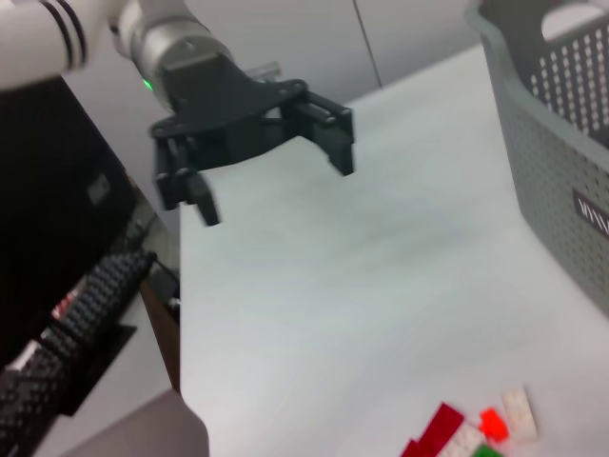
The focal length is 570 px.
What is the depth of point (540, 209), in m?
0.423
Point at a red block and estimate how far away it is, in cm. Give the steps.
Pixel: (447, 419)
Edges: (428, 425), (450, 438)
Apparent size = sqrt((450 - 428)^2 + (438 - 425)^2) = 26 px
True size ≈ 1.6 cm
Distance from the camera = focal length * true size / apparent size = 570 * 1.6 / 26 = 35.1 cm
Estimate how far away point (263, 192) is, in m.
0.697
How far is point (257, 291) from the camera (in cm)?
56.2
